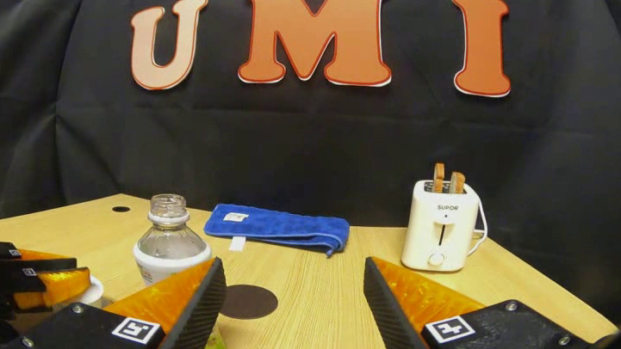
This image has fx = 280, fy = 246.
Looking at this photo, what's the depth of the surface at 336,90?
about 57.6 centimeters
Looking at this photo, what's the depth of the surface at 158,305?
about 8.9 centimeters
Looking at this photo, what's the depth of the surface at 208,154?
about 67.5 centimeters
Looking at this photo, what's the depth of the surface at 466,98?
about 52.9 centimeters
